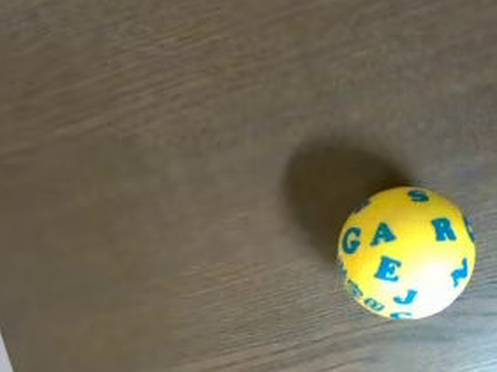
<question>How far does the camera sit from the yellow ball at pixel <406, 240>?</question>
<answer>10.3 in</answer>
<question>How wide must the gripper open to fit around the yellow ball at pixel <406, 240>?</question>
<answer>2.4 in</answer>
